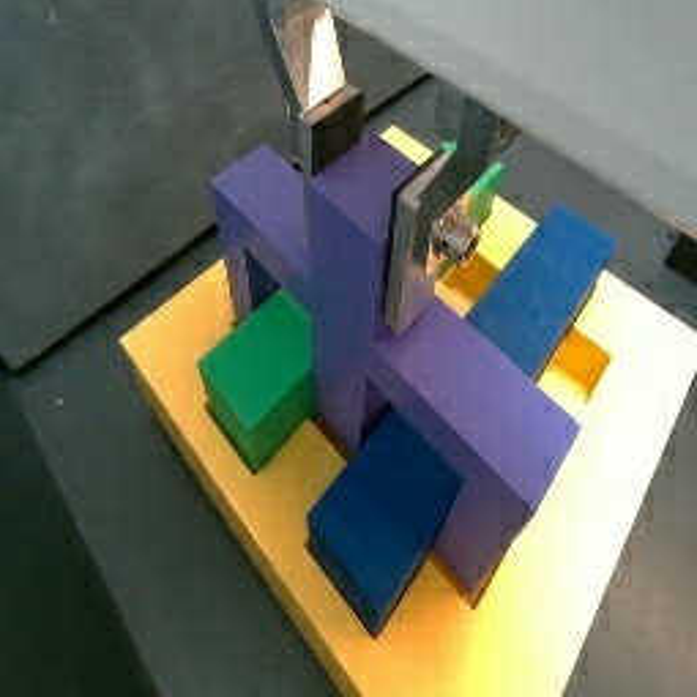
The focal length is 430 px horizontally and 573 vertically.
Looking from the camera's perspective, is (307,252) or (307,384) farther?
(307,384)

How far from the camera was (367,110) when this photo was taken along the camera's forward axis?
42.6 cm

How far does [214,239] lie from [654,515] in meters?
0.331

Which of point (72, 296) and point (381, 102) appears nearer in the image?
point (72, 296)

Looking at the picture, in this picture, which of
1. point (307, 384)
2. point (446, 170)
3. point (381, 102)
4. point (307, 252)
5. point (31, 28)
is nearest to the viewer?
point (446, 170)

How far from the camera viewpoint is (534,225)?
28.2 centimetres

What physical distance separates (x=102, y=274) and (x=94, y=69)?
4.21 inches

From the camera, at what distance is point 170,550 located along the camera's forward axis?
0.745ft

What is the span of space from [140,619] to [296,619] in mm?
83

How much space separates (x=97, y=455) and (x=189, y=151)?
183mm

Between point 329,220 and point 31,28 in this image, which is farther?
point 31,28

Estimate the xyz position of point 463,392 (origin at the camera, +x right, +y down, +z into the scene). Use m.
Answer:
(0.037, 0.011, 0.141)

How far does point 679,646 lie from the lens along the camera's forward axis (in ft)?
0.705

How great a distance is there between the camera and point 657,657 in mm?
212

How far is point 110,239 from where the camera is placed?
0.300 meters

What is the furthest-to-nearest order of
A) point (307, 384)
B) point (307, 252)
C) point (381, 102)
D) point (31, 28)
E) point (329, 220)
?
point (381, 102) → point (31, 28) → point (307, 384) → point (307, 252) → point (329, 220)

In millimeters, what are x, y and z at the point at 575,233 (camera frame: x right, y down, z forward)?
(125, -47, 237)

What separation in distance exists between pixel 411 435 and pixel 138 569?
0.157 metres

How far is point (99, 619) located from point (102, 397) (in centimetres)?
11.3

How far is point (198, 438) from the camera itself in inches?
7.90

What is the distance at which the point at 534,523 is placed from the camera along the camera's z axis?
0.187 m

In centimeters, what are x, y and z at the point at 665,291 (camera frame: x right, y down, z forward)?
(24.5, -3.3, 33.4)

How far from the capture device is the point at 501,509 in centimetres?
13.4
